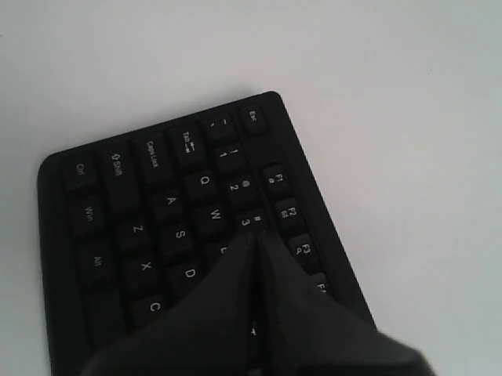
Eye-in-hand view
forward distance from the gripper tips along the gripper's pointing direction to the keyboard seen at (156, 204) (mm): 78
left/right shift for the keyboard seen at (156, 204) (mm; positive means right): -48
